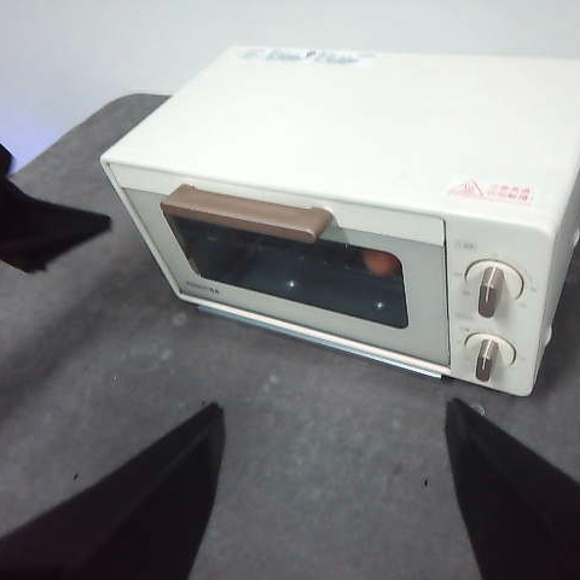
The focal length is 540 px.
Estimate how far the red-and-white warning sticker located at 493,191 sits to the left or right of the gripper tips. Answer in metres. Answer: Right 0.098 m.
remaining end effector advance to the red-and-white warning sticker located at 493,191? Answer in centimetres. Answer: 23.0 cm.
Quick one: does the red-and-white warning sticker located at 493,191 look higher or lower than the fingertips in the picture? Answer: Higher.
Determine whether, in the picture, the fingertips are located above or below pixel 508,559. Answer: Above.
